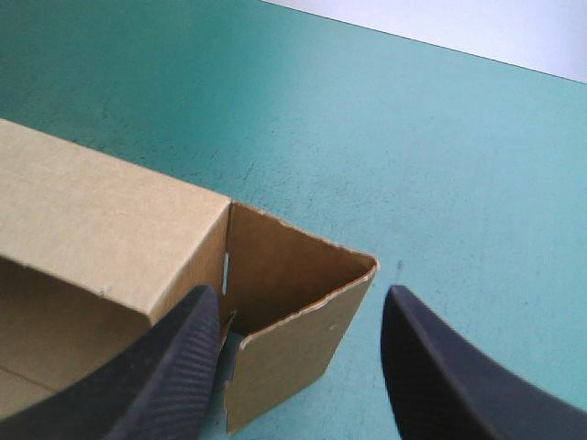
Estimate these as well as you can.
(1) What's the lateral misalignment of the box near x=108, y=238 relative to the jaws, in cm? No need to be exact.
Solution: Left by 11 cm.
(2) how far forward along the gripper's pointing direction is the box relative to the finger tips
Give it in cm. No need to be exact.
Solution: 13 cm.
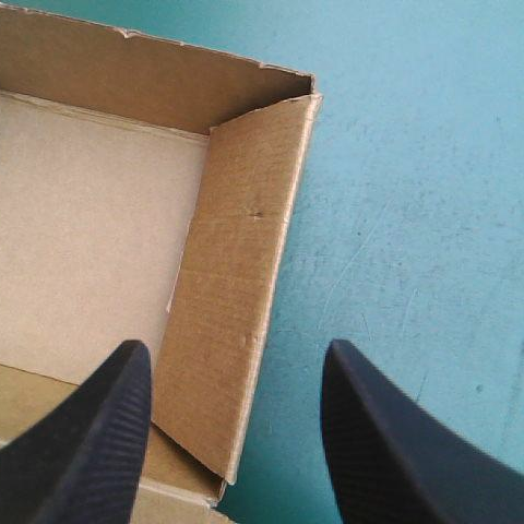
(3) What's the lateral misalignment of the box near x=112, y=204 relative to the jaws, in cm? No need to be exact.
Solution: Left by 7 cm.
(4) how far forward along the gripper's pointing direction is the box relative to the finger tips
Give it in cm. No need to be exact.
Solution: 22 cm.
